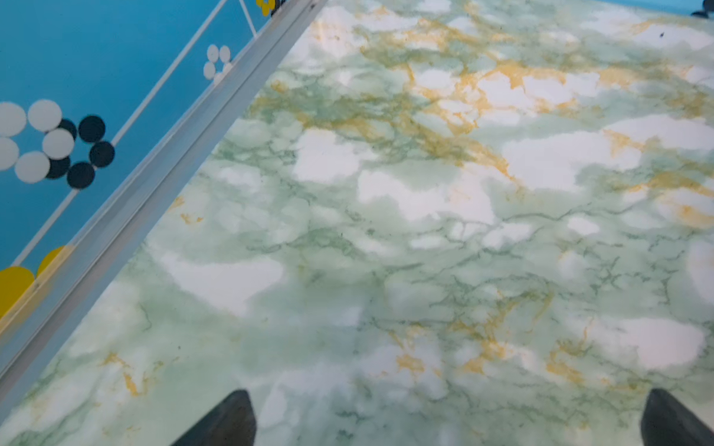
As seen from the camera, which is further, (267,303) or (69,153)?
(69,153)

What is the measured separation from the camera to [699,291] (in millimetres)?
179

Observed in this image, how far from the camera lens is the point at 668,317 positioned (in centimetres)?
17.7

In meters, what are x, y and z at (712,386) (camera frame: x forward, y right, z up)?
(0.159, 0.163, -0.072)

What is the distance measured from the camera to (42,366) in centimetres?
22.4

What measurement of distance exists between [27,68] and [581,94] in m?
0.345

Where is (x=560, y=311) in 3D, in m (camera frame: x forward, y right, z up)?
(0.189, 0.103, -0.042)

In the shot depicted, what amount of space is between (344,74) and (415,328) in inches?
7.55

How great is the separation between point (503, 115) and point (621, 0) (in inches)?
9.08

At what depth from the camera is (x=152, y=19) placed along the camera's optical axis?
0.319 metres

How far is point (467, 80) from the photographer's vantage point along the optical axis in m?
0.283

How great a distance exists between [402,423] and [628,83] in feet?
0.883

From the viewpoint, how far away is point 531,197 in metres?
0.224

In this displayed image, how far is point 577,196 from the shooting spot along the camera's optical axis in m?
0.218

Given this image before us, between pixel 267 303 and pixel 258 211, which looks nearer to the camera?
pixel 267 303

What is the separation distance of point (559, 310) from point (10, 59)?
1.045 feet

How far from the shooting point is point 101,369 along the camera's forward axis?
0.711 ft

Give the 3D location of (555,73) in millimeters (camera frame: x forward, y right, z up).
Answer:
(274, 153, 108)

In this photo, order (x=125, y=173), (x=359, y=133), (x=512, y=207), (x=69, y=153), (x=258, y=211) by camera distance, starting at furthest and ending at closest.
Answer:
(x=125, y=173), (x=69, y=153), (x=359, y=133), (x=258, y=211), (x=512, y=207)

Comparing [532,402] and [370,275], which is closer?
[532,402]

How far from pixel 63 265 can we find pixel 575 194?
0.330 metres

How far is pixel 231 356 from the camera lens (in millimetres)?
209

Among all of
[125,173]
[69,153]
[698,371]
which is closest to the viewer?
[698,371]
